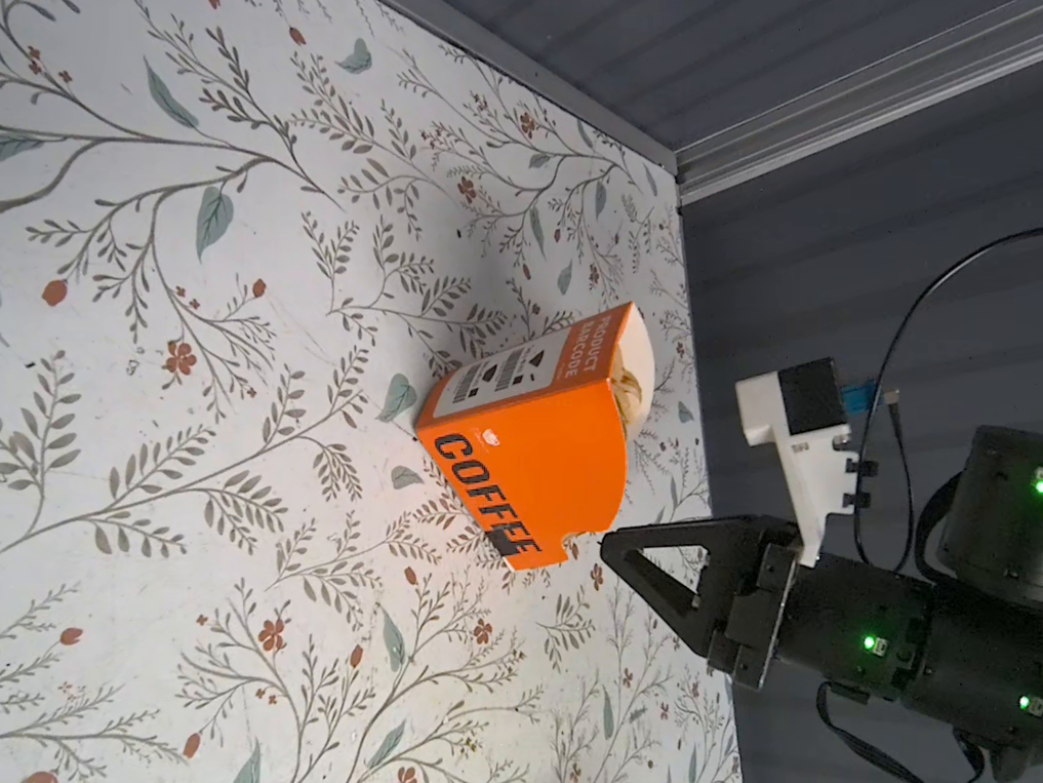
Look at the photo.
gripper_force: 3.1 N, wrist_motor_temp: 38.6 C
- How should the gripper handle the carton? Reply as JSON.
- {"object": "open carton", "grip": "gentle, on opposite sides", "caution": "avoid crushing the sides or spilling the contents"}
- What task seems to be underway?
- A black robot arm seems to be reaching for or handling an open carton on a patterned surface.
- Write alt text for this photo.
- A black robot gripper beside an open orange carton on a white surface with a leafy floral pattern.
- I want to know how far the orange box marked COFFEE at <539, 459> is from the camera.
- The depth is 34.2 cm.
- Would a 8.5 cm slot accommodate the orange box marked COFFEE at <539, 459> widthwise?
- No.
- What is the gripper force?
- The gripper force reads 3.1 N.
